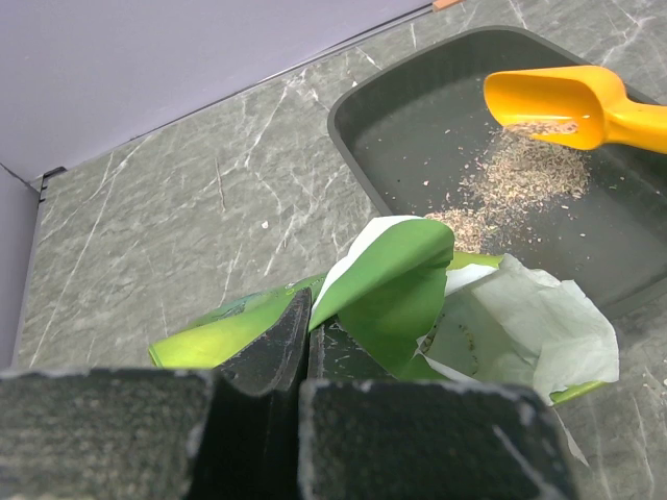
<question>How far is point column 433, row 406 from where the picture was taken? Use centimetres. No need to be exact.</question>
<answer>3 centimetres.</answer>
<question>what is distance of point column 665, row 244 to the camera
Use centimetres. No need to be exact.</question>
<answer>35 centimetres.</answer>
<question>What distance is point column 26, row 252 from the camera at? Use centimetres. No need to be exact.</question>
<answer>60 centimetres.</answer>
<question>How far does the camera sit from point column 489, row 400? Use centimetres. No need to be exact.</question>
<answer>3 centimetres.</answer>
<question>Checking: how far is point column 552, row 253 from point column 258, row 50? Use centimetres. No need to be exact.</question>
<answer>52 centimetres.</answer>
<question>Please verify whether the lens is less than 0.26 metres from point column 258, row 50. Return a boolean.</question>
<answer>False</answer>
